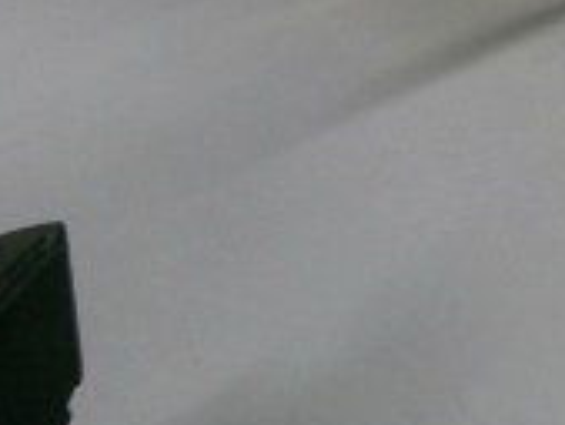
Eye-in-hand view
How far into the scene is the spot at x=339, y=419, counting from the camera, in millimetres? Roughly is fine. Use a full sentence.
The depth of the spot at x=339, y=419 is 137 mm.
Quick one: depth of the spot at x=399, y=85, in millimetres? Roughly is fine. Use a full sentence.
The camera sees the spot at x=399, y=85 at a depth of 201 mm.
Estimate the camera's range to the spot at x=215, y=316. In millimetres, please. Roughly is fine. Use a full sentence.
The depth of the spot at x=215, y=316 is 148 mm.
